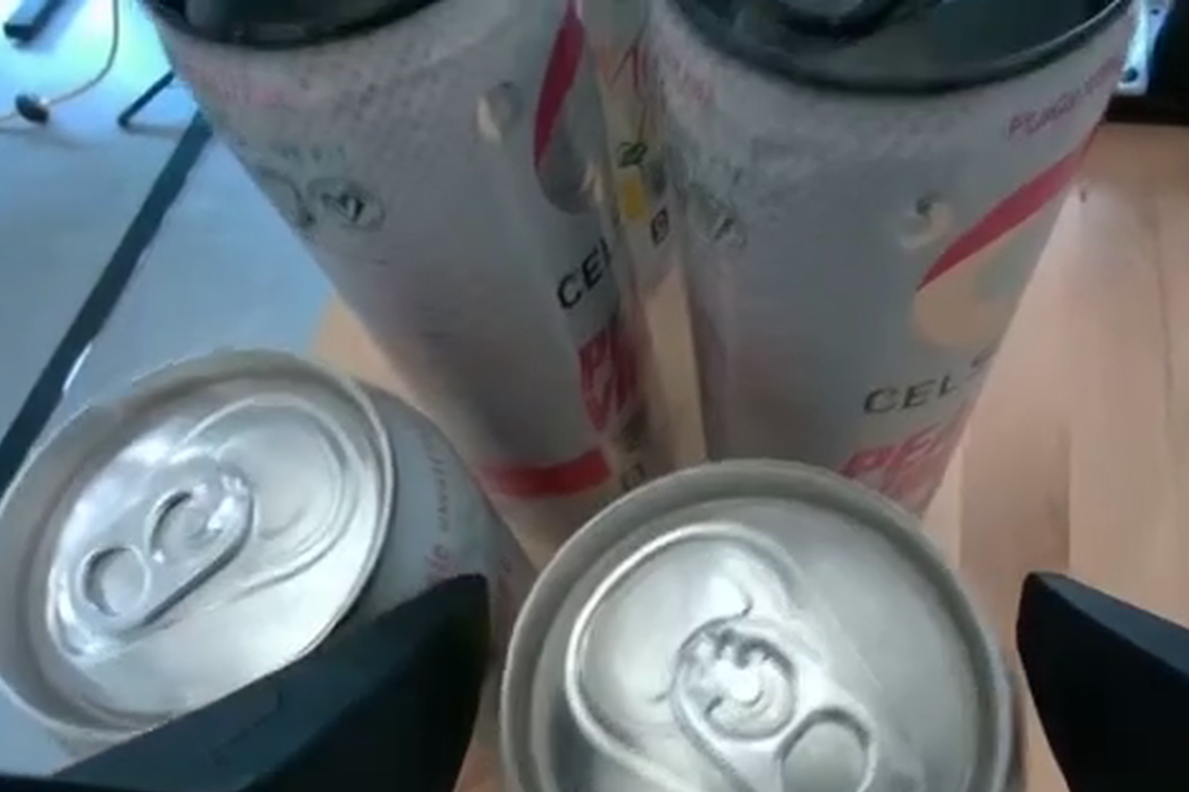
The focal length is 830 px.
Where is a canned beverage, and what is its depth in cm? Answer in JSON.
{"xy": [402, 110], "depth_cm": 10.1}
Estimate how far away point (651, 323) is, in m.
0.265
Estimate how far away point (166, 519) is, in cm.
10.4
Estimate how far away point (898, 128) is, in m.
0.083
